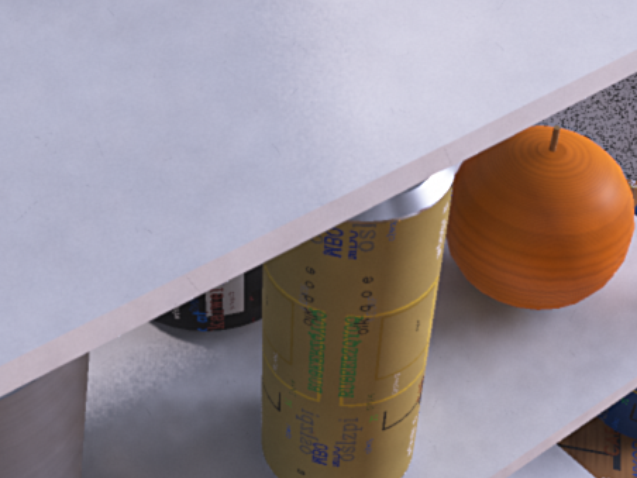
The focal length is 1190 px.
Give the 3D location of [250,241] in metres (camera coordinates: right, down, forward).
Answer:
(-0.014, 0.001, 0.251)

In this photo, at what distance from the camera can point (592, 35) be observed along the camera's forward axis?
0.315 metres

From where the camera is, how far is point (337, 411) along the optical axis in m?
0.363

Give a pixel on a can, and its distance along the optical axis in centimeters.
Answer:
(351, 346), 34.3 centimeters

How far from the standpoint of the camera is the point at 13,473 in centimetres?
33.7

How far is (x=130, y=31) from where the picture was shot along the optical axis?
30.9 centimetres

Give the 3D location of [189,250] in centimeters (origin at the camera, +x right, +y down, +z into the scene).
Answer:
(-2.7, 0.2, 24.8)

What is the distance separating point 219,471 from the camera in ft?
1.340

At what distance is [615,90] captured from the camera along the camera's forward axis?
110.1cm

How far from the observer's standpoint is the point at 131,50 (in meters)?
0.302

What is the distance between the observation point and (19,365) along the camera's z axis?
0.226 m
